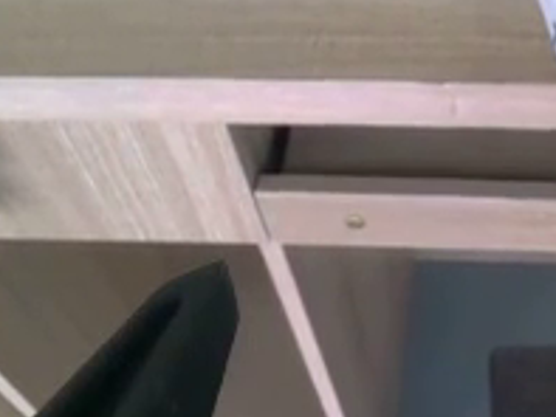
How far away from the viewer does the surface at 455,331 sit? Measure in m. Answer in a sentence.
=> From the look of it, the surface at 455,331 is 1.147 m from the camera.
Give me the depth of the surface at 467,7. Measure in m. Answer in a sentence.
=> The surface at 467,7 appears at a camera distance of 0.478 m.
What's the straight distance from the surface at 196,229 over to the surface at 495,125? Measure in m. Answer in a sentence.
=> The direct distance between the surface at 196,229 and the surface at 495,125 works out to 0.210 m.
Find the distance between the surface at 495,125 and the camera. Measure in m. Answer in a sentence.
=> The range from the camera to the surface at 495,125 is 0.453 m.
